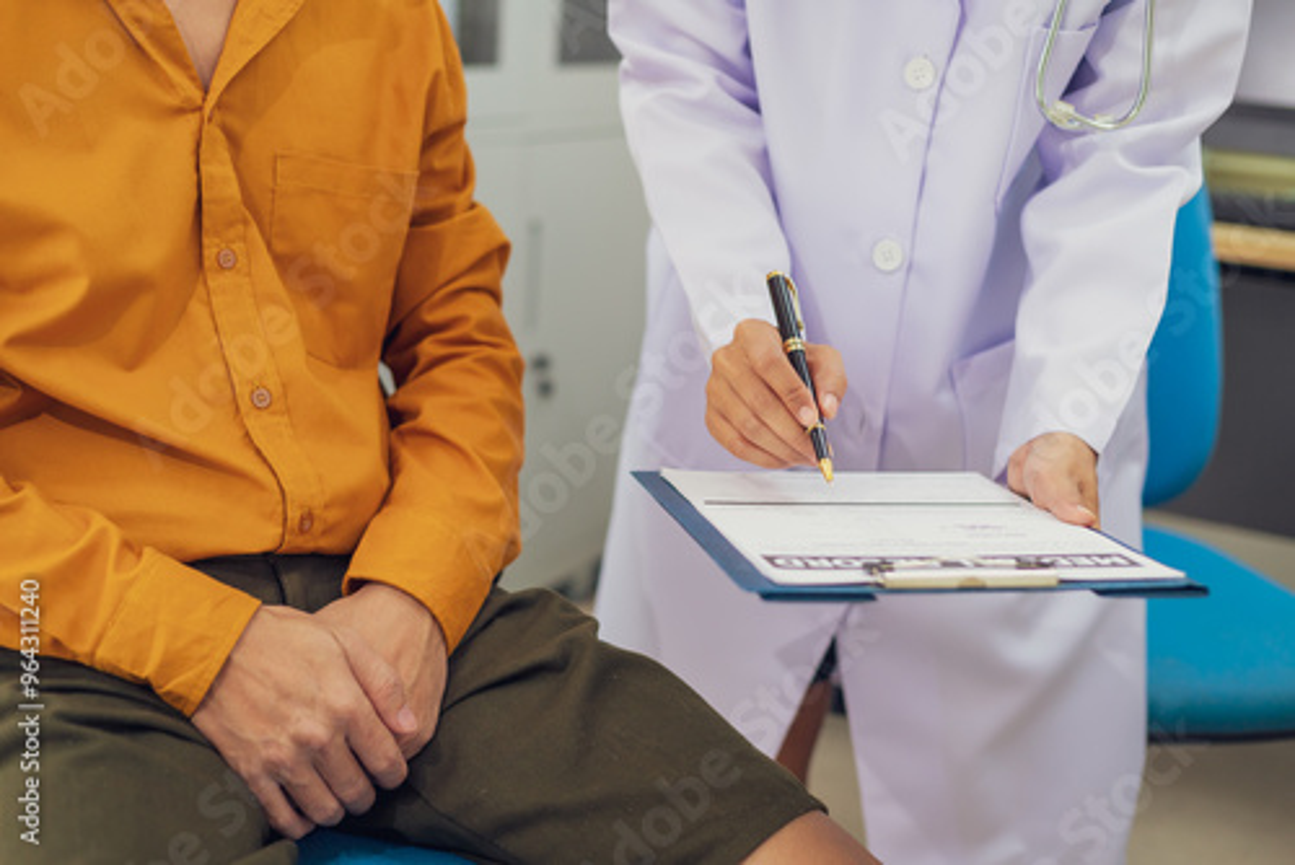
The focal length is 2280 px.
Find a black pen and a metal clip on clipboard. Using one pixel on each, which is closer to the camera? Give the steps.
Black pen: at (799, 356), depth ~ 129.3 cm
Metal clip on clipboard: at (964, 573), depth ~ 112.0 cm
Depths: 112.0 < 129.3
Closer: metal clip on clipboard
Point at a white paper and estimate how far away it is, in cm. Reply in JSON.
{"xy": [900, 527], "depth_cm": 121.8}
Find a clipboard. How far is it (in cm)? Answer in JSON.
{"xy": [871, 591], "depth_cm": 108.8}
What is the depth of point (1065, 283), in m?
1.41
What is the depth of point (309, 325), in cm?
128.7
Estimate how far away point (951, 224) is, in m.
1.45
